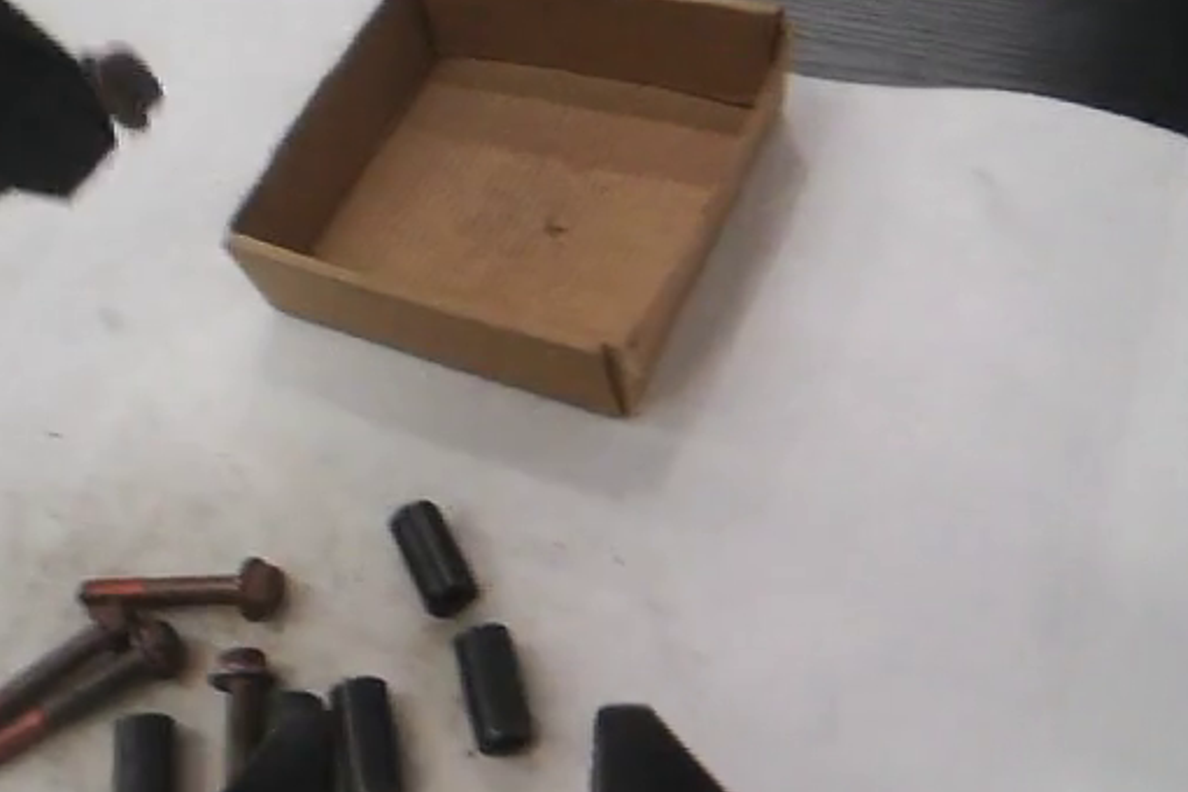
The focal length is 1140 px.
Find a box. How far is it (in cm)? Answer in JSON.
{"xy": [422, 324], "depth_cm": 38.7}
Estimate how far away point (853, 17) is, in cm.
44.9
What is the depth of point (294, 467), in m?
0.400
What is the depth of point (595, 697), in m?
0.332
